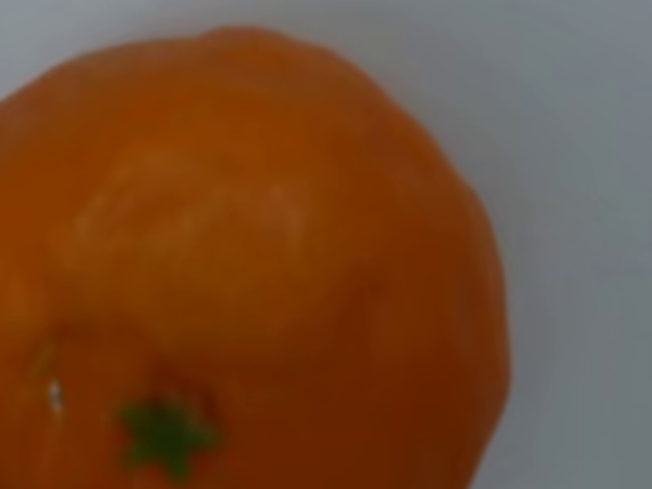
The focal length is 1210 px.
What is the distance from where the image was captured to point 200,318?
0.356 feet

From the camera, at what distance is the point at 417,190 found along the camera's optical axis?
0.412 feet

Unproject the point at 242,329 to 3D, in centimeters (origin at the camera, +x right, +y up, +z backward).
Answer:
(-0.7, -0.8, -10.9)

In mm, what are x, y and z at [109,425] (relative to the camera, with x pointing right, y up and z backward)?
(-20, -16, -110)

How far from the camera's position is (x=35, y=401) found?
110 millimetres

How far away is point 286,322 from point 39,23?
0.07 meters

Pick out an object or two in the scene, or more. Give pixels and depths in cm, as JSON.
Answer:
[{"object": "tangerine", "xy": [192, 343], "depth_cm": 10.9}]

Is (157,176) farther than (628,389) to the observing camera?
No

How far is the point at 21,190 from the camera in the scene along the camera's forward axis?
4.35 inches

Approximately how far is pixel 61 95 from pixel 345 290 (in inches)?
1.38

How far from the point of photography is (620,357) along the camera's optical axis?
0.19 m

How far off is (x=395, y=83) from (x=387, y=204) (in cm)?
5.4

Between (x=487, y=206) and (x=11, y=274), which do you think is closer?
(x=11, y=274)

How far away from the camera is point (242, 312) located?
0.357 ft

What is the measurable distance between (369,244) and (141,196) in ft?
0.07

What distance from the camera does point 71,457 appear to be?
11.1cm

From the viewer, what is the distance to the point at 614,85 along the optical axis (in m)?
0.17

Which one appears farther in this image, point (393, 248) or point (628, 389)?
point (628, 389)
